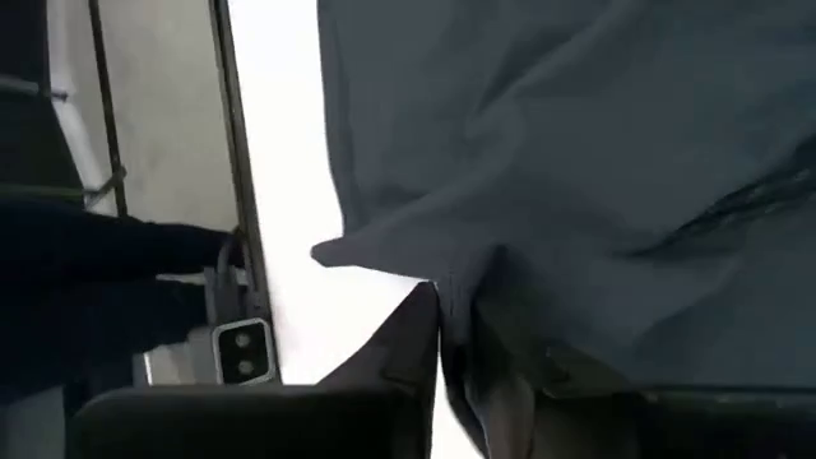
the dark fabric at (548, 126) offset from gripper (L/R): right by 5.6 centimetres
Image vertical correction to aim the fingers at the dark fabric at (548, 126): up
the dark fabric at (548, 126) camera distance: 19.8 centimetres
